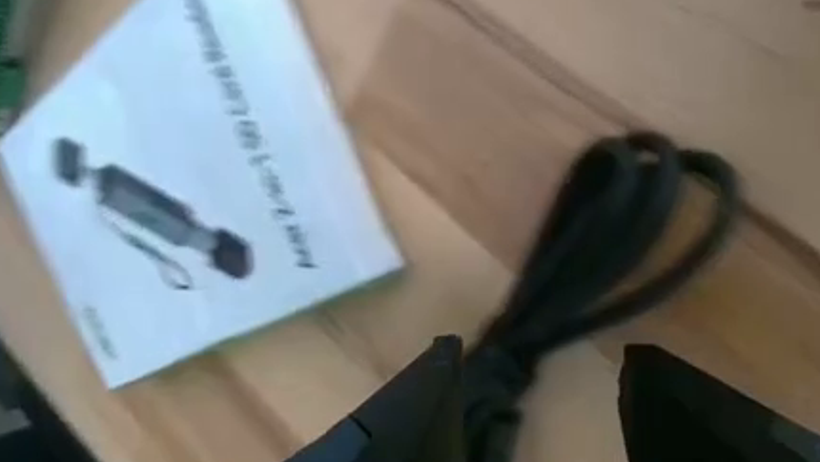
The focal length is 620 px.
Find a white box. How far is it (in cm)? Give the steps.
Pixel: (184, 174)
Endpoints: (121, 20), (251, 332)
Apparent size = √((251 - 121)² + (332 - 20)²) = 338 px
Actual size ≈ 8.3 cm
Depth = focal length · actual size / apparent size = 620 · 8.3 / 338 = 15.2 cm
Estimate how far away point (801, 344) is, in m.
0.112
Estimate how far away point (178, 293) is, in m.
0.163
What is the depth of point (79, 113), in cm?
16.5
